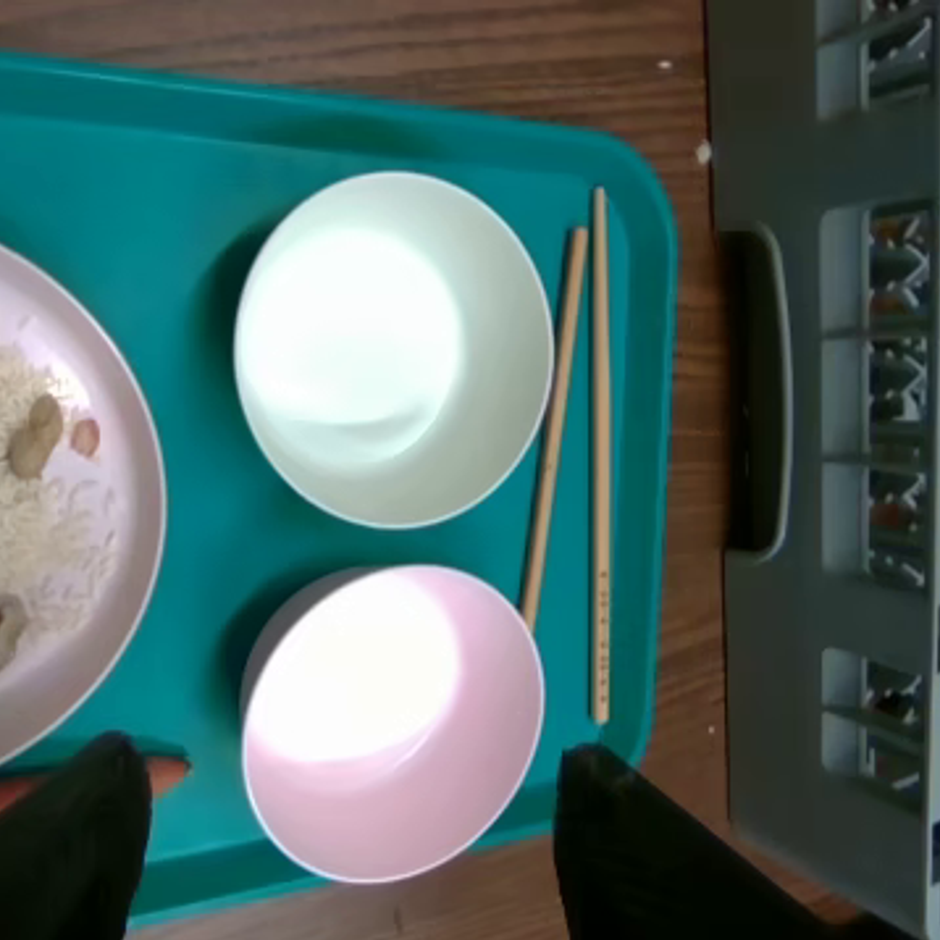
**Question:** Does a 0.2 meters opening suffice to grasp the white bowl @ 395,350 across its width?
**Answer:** yes

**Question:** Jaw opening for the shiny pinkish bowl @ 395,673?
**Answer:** roughly 0.114 meters

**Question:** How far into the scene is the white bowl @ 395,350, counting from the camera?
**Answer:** Approximately 0.336 meters.

